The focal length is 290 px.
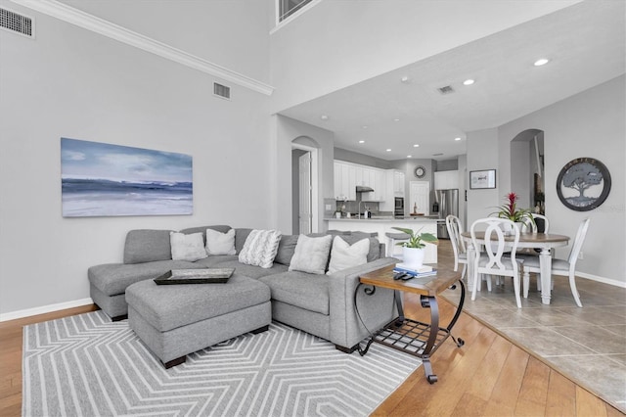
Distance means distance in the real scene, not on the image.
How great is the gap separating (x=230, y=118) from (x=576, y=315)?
5266mm

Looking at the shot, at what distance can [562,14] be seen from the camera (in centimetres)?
269

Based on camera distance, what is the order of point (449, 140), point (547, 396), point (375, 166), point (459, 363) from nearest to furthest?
point (547, 396) < point (459, 363) < point (449, 140) < point (375, 166)

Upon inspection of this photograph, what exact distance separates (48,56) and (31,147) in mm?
1054

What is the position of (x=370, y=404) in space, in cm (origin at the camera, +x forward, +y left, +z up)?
(169, -33, -114)

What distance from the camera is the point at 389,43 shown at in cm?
375

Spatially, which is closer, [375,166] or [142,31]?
[142,31]

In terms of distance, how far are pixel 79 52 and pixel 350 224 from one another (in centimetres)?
501

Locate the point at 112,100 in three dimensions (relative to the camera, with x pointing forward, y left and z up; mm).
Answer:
(3668, 2533, 1369)

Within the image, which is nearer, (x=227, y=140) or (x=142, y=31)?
(x=142, y=31)

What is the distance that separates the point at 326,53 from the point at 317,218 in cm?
318

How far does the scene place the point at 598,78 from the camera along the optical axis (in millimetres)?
4152

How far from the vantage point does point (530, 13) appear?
9.01ft

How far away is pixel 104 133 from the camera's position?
3590mm

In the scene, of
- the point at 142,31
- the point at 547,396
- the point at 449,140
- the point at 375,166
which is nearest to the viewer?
the point at 547,396

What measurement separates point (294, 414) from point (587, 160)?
5.55 metres

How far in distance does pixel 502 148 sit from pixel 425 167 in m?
4.11

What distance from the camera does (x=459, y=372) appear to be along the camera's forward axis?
202 cm

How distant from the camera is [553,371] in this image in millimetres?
2021

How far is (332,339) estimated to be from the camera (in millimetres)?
2326

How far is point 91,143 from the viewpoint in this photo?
3.47 m

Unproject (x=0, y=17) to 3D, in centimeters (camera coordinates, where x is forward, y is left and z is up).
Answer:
(296, 320, 196)
